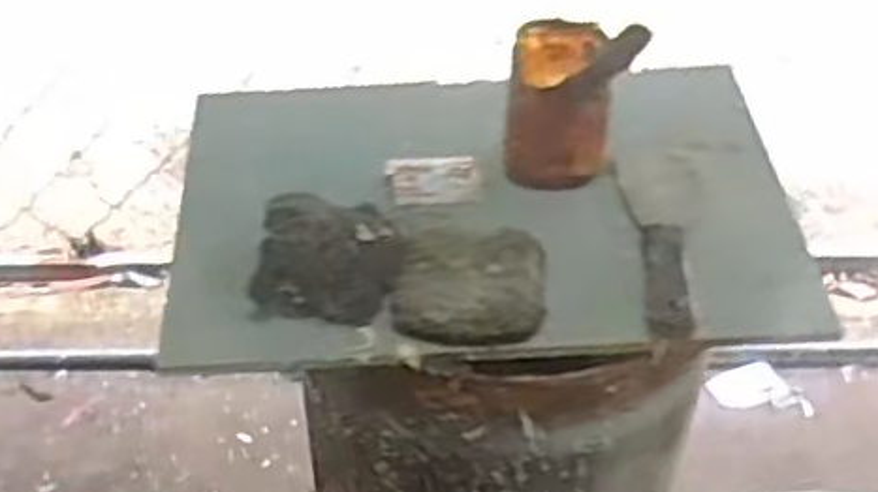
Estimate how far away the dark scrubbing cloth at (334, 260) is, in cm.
77.7
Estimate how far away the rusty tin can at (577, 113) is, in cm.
83.2
